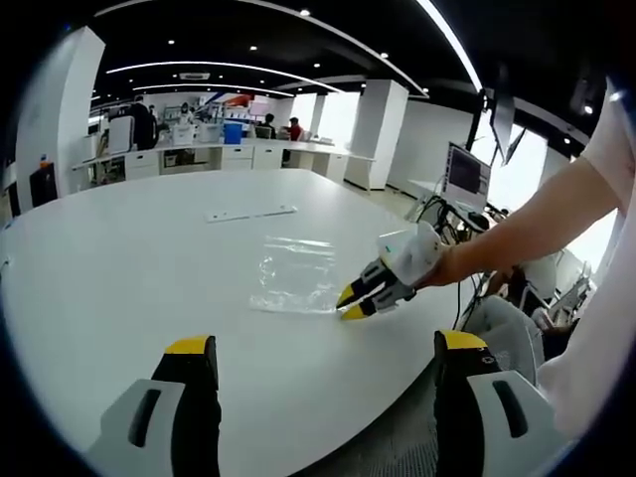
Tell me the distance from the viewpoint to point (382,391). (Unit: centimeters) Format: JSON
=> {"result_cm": 22.5}
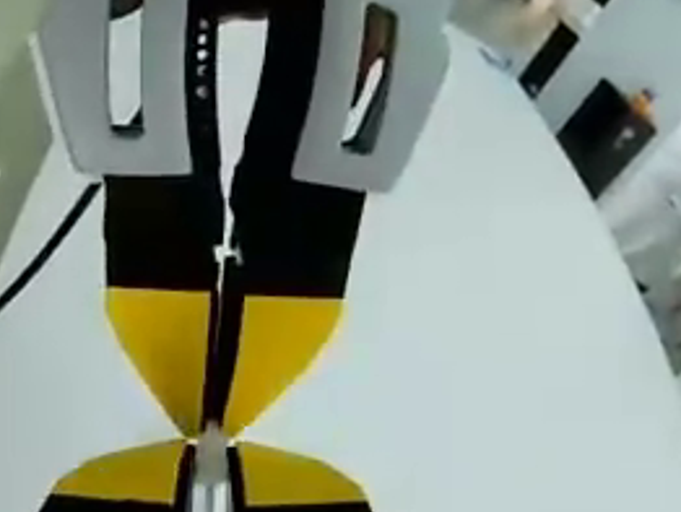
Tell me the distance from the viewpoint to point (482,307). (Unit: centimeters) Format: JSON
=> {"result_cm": 71.7}
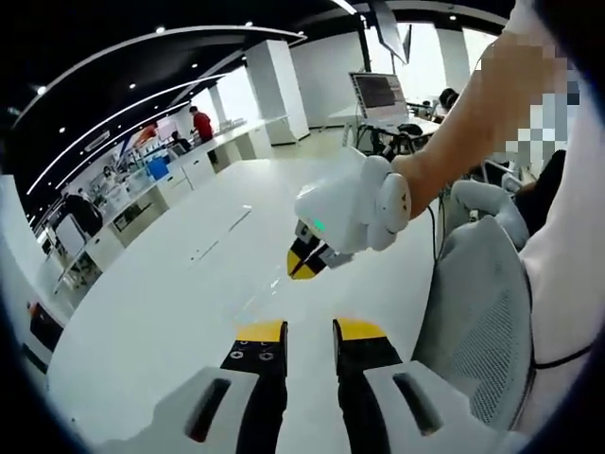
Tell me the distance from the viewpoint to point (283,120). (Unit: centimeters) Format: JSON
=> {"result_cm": 374.4}
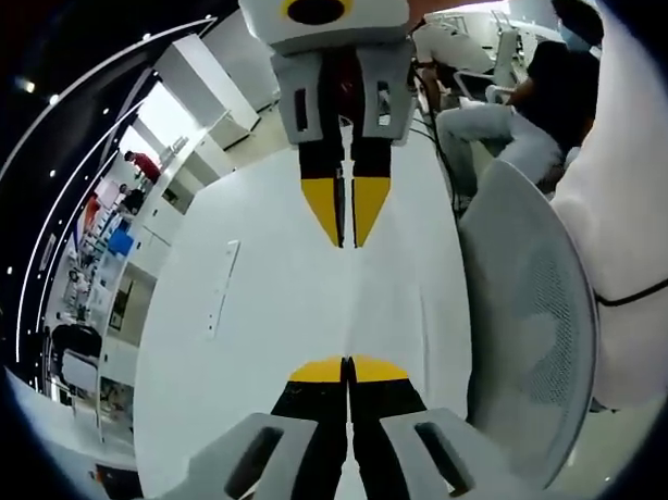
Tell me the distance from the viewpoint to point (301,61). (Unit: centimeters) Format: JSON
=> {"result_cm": 10.1}
